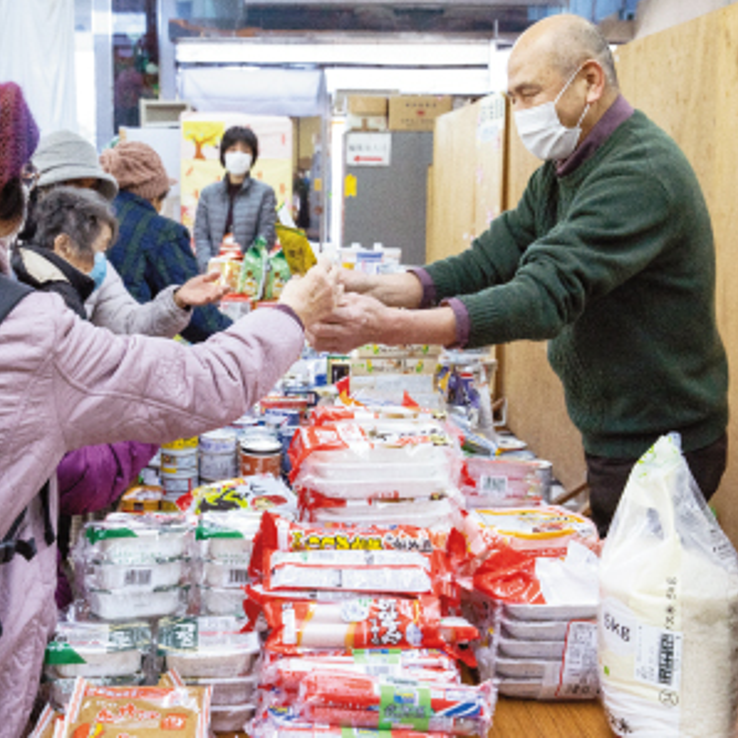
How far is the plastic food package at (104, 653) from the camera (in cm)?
149.1
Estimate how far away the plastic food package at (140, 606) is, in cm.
162.8
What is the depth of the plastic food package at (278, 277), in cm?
380.1
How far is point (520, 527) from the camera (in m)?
1.739
